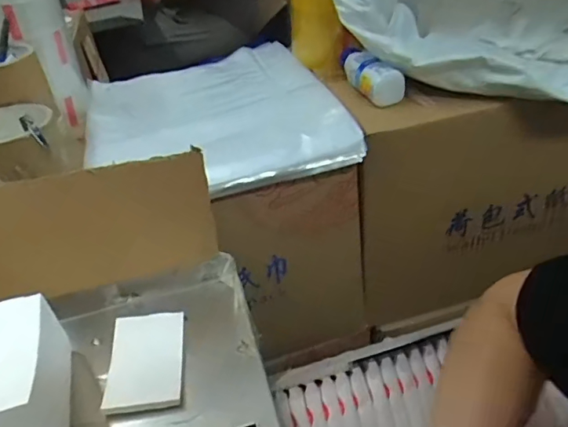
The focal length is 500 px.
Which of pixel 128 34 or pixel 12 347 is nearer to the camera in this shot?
pixel 12 347

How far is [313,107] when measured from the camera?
64.4 cm

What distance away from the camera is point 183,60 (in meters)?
1.63

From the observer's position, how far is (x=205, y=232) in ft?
1.67

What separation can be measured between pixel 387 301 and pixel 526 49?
1.395 feet

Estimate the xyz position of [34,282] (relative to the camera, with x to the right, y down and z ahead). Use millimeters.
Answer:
(-234, 65, 469)

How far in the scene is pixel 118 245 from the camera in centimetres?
48.5

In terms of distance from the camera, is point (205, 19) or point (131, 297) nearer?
point (131, 297)

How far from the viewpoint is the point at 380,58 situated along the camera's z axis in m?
0.64

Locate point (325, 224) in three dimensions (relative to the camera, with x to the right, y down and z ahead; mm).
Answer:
(58, 16, 703)

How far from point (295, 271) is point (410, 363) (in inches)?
11.15

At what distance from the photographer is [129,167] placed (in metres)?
0.45

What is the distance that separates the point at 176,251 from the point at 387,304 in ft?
1.45

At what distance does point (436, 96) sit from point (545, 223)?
0.936 ft

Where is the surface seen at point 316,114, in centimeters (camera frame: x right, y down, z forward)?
(4.1, -12.4, 63.1)

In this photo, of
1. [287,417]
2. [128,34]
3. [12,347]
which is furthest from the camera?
[128,34]

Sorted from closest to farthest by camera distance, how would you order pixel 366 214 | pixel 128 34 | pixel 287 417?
pixel 287 417 → pixel 366 214 → pixel 128 34

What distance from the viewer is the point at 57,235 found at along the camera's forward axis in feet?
1.50

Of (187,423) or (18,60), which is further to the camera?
(18,60)

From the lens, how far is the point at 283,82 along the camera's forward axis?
0.71m

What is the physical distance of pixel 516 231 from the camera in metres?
0.76

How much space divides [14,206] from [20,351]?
12.9cm

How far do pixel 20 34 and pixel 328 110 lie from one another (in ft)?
1.36
